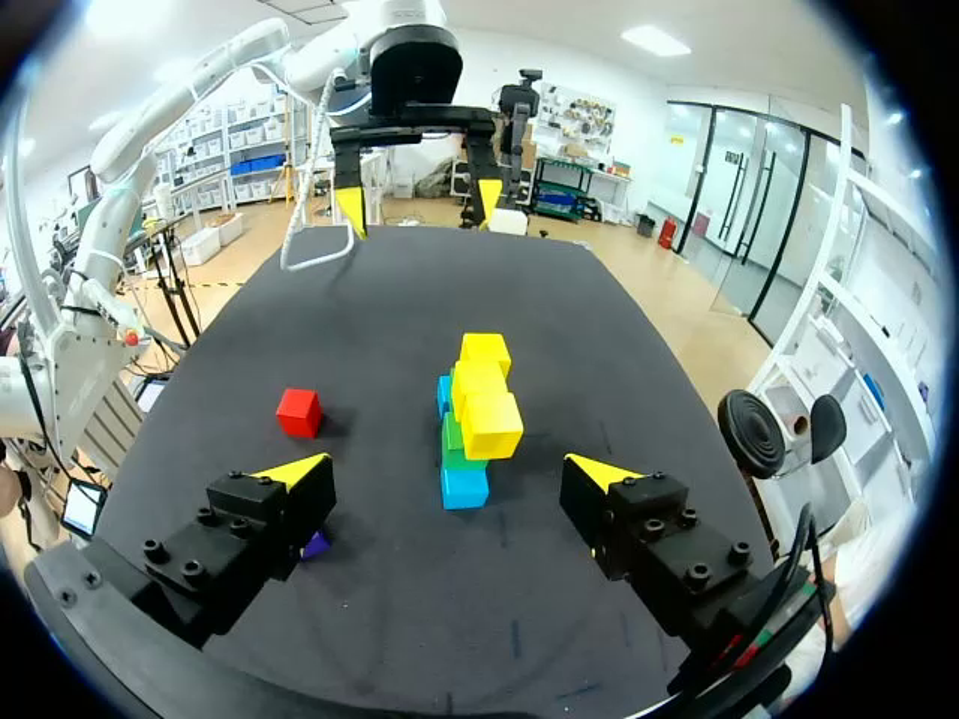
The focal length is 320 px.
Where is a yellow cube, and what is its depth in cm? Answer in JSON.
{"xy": [490, 415], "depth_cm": 18.0}
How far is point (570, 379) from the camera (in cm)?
33.9
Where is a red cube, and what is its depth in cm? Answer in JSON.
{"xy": [297, 412], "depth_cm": 23.3}
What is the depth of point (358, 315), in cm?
39.3
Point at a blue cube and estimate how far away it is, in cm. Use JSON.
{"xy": [465, 486], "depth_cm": 20.3}
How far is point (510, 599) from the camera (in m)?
0.163
